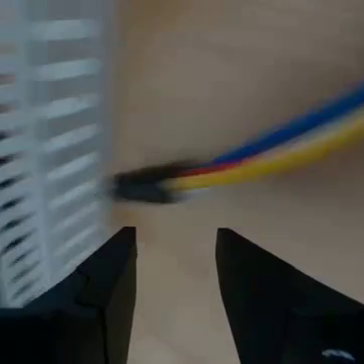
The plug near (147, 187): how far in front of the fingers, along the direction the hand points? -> 0.029 meters
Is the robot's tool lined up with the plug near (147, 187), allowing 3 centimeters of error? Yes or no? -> Yes
